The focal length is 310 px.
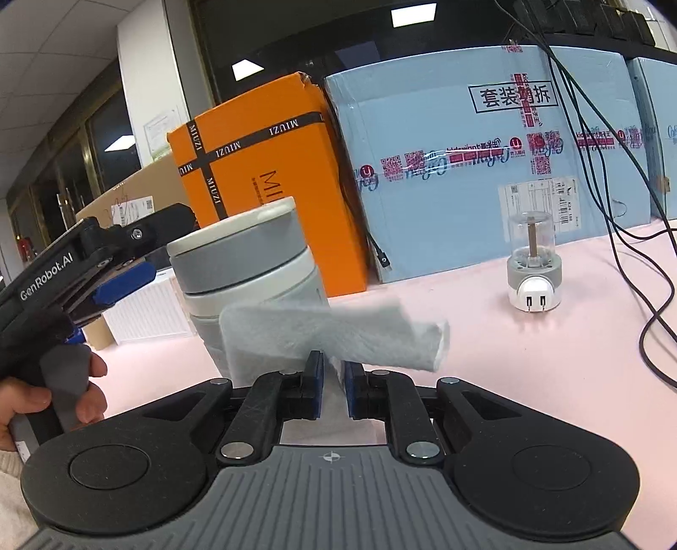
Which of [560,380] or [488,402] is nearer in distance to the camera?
[488,402]

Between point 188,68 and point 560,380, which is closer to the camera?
point 560,380

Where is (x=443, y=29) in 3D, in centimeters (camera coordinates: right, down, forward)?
(95.5, -211.2, 186.6)

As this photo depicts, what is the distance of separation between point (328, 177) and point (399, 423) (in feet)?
1.110

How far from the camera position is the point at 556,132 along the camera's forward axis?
30.4 centimetres

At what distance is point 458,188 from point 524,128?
13.0cm

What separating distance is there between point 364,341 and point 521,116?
1.255ft

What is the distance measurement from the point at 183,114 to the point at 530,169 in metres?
1.956

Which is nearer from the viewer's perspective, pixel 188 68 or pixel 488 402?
pixel 488 402

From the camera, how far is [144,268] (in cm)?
23.6

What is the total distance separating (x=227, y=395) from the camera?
0.085 metres

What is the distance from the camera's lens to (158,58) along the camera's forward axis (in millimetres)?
1474

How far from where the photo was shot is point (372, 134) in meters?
0.355

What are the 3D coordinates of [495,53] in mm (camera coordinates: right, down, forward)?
(213, -295, 282)

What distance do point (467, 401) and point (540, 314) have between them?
0.232m

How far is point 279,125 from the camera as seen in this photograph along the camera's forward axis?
0.343m

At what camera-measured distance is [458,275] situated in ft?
1.233

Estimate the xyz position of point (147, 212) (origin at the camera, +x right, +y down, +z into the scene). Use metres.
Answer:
(-0.337, -0.132, 0.512)

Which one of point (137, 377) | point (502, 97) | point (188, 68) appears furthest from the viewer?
point (188, 68)

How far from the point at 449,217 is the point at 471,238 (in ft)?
0.135

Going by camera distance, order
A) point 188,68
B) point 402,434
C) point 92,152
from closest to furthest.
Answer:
point 402,434 < point 188,68 < point 92,152

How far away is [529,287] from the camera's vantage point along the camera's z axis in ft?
0.768

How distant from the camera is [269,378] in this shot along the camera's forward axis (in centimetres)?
9.3
